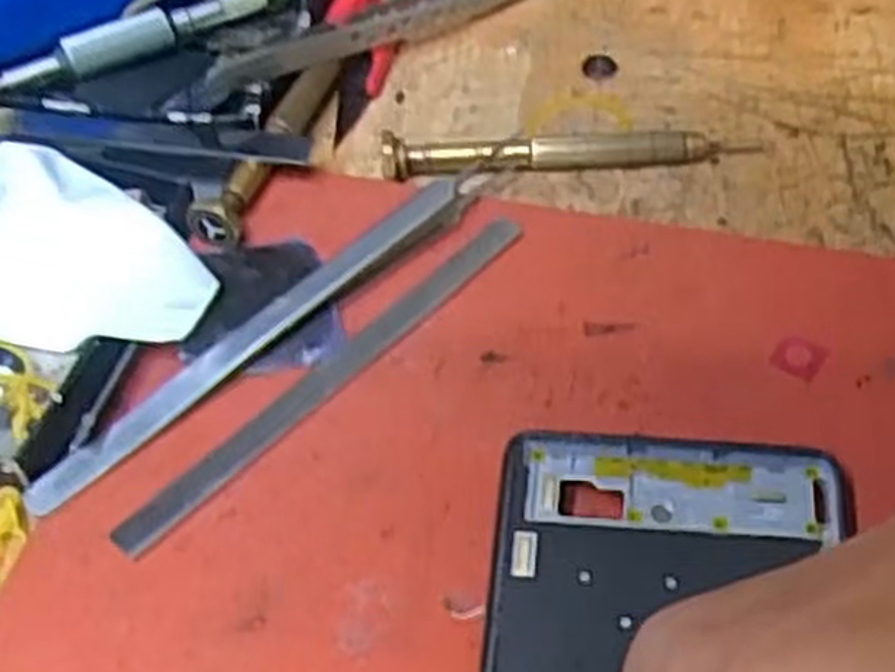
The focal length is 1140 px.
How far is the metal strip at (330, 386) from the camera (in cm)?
27.4
